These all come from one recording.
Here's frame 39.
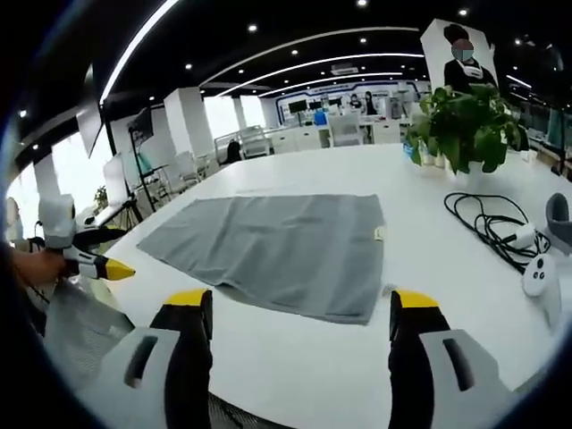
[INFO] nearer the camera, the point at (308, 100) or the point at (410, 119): the point at (410, 119)
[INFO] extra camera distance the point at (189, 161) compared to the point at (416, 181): 8.6 ft
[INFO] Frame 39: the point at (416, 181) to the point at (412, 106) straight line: 10.1 ft
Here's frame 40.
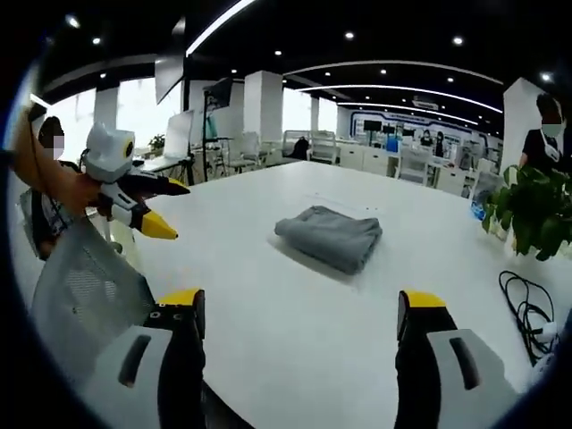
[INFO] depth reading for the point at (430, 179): 7.2 ft
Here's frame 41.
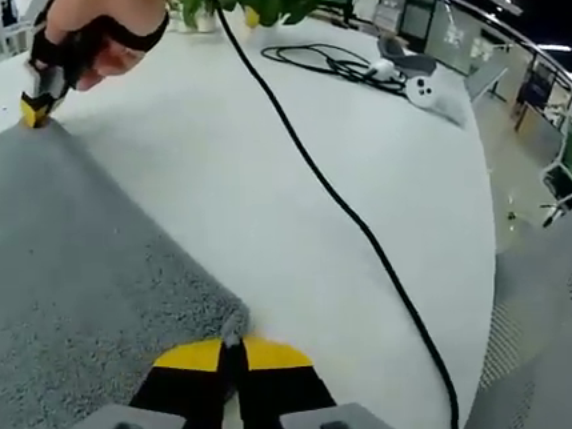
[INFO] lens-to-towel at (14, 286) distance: 0.3 ft
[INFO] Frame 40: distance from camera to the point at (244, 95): 14.0 ft
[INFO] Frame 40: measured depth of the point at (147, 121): 9.5 ft
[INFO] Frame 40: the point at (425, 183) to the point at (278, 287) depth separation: 6.1 ft
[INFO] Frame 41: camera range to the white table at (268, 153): 0.8 ft
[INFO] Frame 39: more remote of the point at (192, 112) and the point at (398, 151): the point at (192, 112)
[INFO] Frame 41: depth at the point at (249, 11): 1.6 ft
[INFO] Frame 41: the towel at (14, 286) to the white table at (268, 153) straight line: 0.7 ft
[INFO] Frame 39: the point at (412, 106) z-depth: 8.1 ft
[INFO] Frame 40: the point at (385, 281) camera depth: 0.9 ft
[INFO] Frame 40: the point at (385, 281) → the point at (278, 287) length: 0.6 ft
